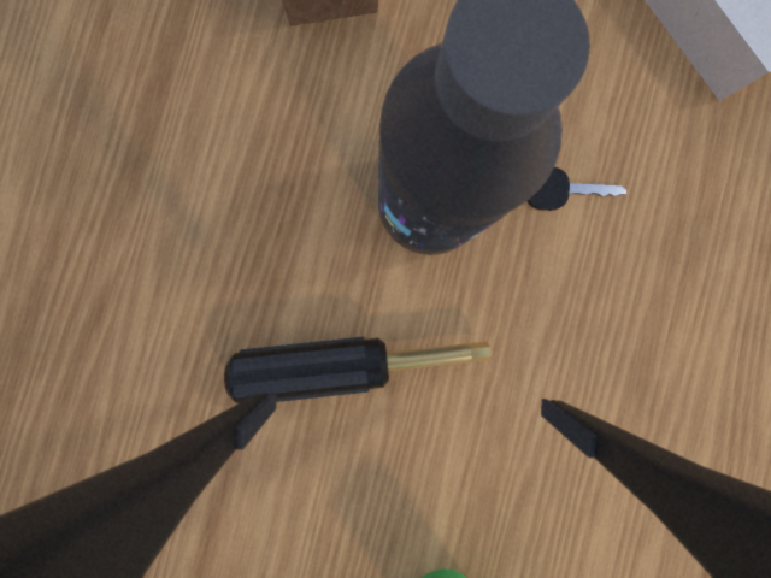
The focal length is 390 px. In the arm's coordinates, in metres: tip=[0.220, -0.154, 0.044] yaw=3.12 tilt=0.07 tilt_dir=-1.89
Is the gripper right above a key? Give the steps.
Key: at (564, 188)
Spot straight below the gripper: (399, 374)
Offset right in the image ≈ 0.085 m
Offset up in the image ≈ 0.099 m
Image right, in the arm's axes = (cos(yaw), sin(yaw)) = (cos(3.12), sin(3.12)) = (-1.000, 0.022)
Image up, in the arm's axes = (-sin(yaw), cos(yaw)) = (-0.022, -1.000)
Move = offset right · image right + offset up · image up = 0.085 · (-1.000, 0.022) + 0.099 · (-0.022, -1.000) = (-0.087, -0.097) m
Target = tip + move = (0.220, -0.154) + (-0.087, -0.097) = (0.133, -0.251) m
Length of the move = √((-0.087)² + (-0.097)²) = 0.130 m
Lined up (within 0.02 m)? 0.130 ≥ 0.02, so no
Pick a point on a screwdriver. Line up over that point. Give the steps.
Screwdriver: at (333, 366)
Spot straight below the gripper: (399, 374)
Offset right in the image ≈ -0.031 m
Offset up in the image ≈ 0.007 m
Image right, in the arm's axes = (cos(yaw), sin(yaw)) = (cos(3.12), sin(3.12)) = (-1.000, 0.022)
Image up, in the arm's axes = (-sin(yaw), cos(yaw)) = (-0.022, -1.000)
Move = offset right · image right + offset up · image up = -0.031 · (-1.000, 0.022) + 0.007 · (-0.022, -1.000) = (0.031, -0.008) m
Target = tip + move = (0.220, -0.154) + (0.031, -0.008) = (0.251, -0.162) m
Length of the move = √(0.031² + (-0.008)²) = 0.032 m
Lined up before the move (within 0.02 m)? 0.032 ≥ 0.02, so no
